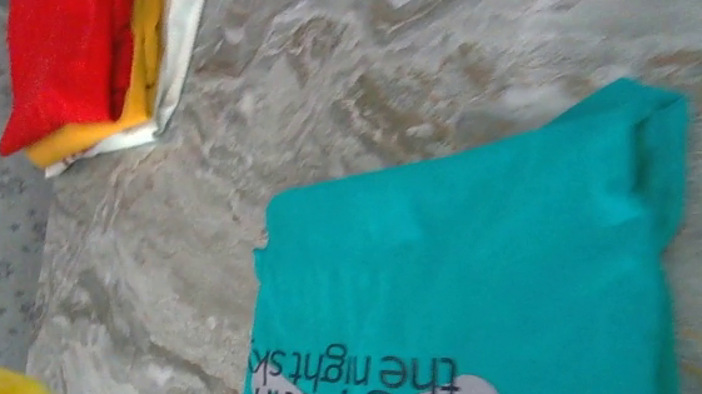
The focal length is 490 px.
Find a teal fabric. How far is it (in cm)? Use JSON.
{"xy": [464, 308], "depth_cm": 19.9}
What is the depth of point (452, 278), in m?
0.205
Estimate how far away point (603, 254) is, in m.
0.172
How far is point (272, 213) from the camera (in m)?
0.298
